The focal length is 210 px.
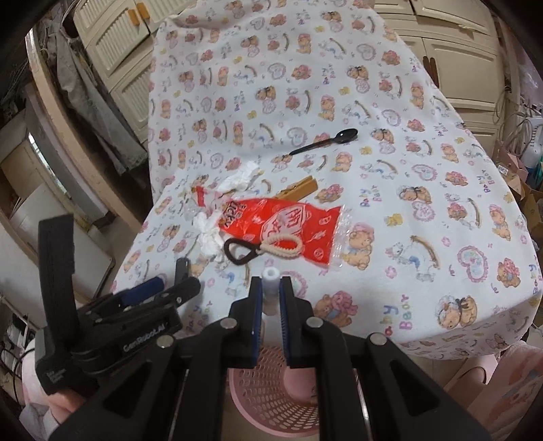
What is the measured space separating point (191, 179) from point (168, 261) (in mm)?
202

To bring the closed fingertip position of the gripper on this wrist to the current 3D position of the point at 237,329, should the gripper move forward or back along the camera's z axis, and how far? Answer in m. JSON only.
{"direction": "back", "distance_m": 0.057}

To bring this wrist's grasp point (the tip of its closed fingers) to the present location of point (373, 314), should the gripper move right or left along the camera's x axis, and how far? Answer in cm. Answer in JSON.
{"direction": "right", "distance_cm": 7.2}

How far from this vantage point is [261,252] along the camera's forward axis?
0.652ft

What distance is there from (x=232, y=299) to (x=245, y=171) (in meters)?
0.186

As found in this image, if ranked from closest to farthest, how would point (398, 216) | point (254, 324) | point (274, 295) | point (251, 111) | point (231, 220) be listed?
point (254, 324)
point (274, 295)
point (398, 216)
point (231, 220)
point (251, 111)

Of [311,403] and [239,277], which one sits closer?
[239,277]

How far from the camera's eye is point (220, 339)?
0.215 feet

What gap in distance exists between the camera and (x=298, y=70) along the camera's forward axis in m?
0.271

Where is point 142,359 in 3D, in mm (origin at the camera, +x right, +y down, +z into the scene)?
(-44, 44, 50)

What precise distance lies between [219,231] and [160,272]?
10.2 centimetres

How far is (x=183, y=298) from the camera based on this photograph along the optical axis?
162 millimetres

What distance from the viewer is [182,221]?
30.5cm

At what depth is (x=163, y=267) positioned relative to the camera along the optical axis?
24.8 cm

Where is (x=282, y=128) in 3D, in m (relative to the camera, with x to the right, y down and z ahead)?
(0.020, -0.168, 0.317)

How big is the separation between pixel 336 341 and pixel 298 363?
0.63 inches

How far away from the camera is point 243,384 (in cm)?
31.3

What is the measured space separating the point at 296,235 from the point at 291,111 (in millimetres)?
235

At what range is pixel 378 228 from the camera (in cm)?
17.1

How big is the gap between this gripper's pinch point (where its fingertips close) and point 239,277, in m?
0.071

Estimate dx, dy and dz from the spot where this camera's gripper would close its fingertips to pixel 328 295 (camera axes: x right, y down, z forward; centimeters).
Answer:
(4.4, 1.5, 2.0)

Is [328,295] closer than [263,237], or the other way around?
[328,295]

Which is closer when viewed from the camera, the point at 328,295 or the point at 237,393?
the point at 328,295

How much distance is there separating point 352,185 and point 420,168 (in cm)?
9.8

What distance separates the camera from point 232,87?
12.54 inches

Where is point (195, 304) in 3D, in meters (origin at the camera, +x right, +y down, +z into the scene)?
(-0.074, 0.075, 0.188)

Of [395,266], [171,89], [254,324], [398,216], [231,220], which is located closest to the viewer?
[254,324]
